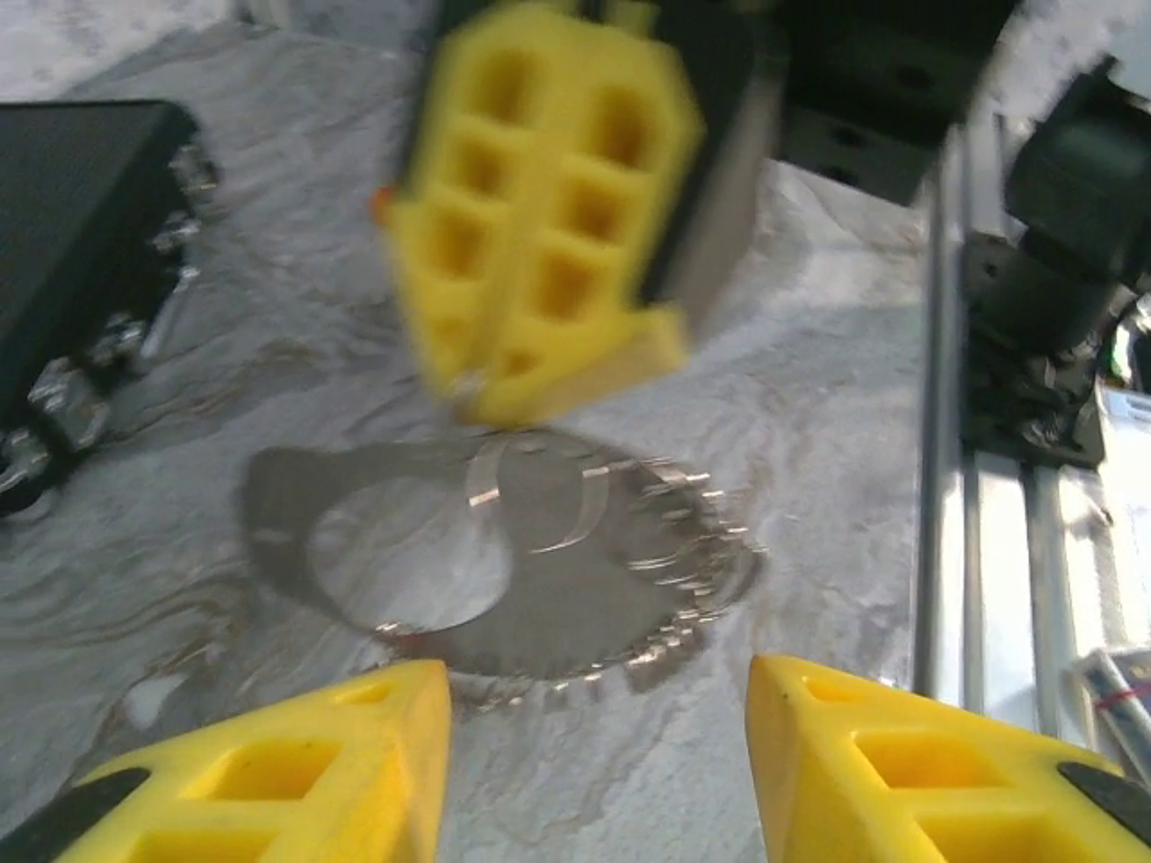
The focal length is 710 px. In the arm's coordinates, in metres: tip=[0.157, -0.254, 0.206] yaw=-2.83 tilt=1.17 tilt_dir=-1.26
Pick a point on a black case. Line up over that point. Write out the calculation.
Black case: at (105, 180)
Where the gripper would land: below the picture
Gap right in the picture ≈ -0.274 m
Gap up in the picture ≈ 0.330 m
Picture right, in the arm's axes = (cos(yaw), sin(yaw)) = (cos(-2.83), sin(-2.83)) = (-0.952, -0.307)
Picture up, in the arm's axes = (-sin(yaw), cos(yaw)) = (0.307, -0.952)
Move = gap right · picture right + gap up · picture up = -0.274 · (-0.952, -0.307) + 0.330 · (0.307, -0.952) = (0.362, -0.230) m
Target = tip + move = (0.157, -0.254) + (0.362, -0.230) = (0.519, -0.484) m
Distance to move = √(0.362² + (-0.230)²) = 0.429 m
Lined up to begin with (within 0.02 m)? 0.429 ≥ 0.02, so no
